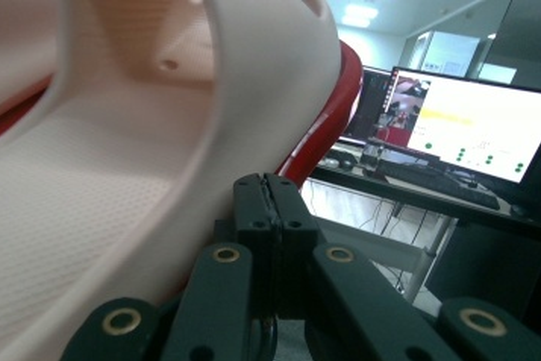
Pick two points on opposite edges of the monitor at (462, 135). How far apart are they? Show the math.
Real span ≈ 35.8 cm
Edges: (454, 167), (476, 80)
Span in pixels = √((476 − 454)² + (167 − 80)²) = 90 px
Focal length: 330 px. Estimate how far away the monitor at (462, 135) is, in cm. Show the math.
Distance = focal length × real span ÷ span in pixels = 330 × 35.8 ÷ 90 = 131.3 cm
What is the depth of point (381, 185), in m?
0.935
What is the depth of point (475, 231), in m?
1.499
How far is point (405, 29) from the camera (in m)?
3.814
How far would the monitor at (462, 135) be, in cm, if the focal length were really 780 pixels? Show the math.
Distance = focal length × real span ÷ span in pixels = 780 × 35.8 ÷ 90 = 310.3 cm
